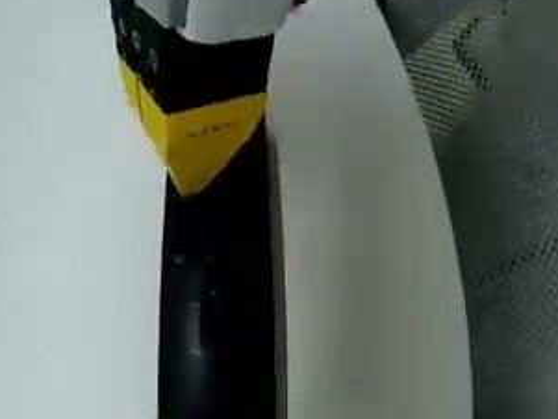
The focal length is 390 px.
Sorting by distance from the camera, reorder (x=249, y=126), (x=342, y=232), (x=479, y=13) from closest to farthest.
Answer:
(x=249, y=126)
(x=342, y=232)
(x=479, y=13)

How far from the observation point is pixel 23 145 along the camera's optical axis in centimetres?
15.0

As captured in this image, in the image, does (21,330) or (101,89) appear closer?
(21,330)

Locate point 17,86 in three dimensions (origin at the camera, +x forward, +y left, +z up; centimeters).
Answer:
(16.3, 13.1, 6.9)

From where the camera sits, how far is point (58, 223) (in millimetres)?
139

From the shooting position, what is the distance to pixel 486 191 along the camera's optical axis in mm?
179

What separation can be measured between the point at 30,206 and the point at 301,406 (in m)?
0.133

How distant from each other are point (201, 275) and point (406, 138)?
0.112m

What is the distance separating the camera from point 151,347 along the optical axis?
126 millimetres

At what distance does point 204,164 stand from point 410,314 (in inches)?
3.71

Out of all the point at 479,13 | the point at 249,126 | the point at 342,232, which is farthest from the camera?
the point at 479,13

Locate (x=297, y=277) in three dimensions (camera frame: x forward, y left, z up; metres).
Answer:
(0.142, -0.007, -0.024)

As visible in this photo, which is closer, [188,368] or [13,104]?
[188,368]

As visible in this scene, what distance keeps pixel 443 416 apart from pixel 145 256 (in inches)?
5.15

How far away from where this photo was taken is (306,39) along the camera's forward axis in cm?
19.3

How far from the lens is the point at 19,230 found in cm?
13.5

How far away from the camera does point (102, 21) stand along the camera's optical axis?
0.187 m

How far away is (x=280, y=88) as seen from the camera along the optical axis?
0.176 meters

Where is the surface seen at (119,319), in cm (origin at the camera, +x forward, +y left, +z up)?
(12.8, 5.7, -3.9)

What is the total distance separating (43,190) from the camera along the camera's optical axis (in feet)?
0.470

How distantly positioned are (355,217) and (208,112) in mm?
83

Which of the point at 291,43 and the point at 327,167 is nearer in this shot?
the point at 327,167
